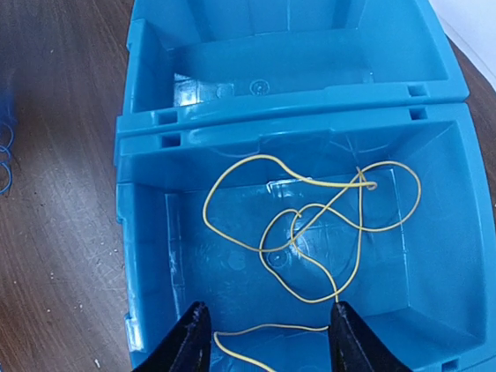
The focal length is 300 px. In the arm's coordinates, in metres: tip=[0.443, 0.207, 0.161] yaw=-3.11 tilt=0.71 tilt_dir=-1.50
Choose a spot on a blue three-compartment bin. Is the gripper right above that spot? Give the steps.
Blue three-compartment bin: pixel (308, 58)
Going straight down, the gripper lands at: (276, 276)
Gap right in the image ≈ 0.038 m
Gap up in the image ≈ 0.199 m
Image right, in the arm's axes = (cos(yaw), sin(yaw)) = (cos(-3.11), sin(-3.11)) = (-1.000, -0.032)
Image up, in the arm's axes = (-sin(yaw), cos(yaw)) = (0.032, -1.000)
Move = gap right · image right + gap up · image up = 0.038 · (-1.000, -0.032) + 0.199 · (0.032, -1.000) = (-0.032, -0.200) m
New position = tip + move = (0.443, 0.207) + (-0.032, -0.200) = (0.411, 0.007) m
Length of the move = √((-0.032)² + (-0.200)²) = 0.203 m
Lined up (within 0.02 m)? 0.203 ≥ 0.02, so no
